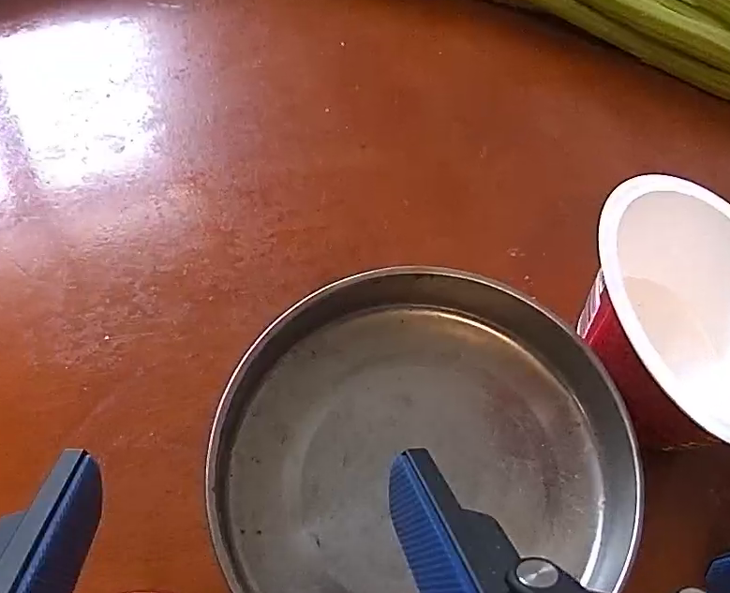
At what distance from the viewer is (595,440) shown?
0.189 meters

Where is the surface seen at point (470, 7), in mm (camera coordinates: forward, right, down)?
(352, 79, -193)

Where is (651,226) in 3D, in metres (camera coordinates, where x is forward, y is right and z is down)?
(0.207, 0.115, -0.028)

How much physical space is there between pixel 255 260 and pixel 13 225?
4.05 inches

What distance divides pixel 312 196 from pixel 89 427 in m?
0.127

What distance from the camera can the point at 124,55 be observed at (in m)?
0.271

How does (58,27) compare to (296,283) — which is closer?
(296,283)

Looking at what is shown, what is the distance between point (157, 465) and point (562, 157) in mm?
237

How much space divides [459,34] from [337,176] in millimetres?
158

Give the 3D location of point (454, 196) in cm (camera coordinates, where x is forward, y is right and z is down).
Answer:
(24.9, 4.0, -4.4)

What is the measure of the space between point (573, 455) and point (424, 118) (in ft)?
0.561

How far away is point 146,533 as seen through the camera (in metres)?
0.153

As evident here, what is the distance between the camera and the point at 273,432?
174mm

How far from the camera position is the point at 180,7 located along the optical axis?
0.996ft

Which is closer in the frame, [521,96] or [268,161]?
[268,161]

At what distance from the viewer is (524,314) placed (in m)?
0.197

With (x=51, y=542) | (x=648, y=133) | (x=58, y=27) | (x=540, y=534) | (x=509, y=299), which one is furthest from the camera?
(x=648, y=133)

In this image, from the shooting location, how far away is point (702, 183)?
29.7 centimetres

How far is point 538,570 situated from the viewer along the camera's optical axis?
8.1 cm

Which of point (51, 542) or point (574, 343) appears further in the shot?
point (574, 343)

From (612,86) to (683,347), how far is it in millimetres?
185

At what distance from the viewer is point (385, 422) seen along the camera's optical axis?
0.606 ft

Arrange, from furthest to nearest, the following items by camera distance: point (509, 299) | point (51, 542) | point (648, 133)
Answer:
point (648, 133) > point (509, 299) > point (51, 542)
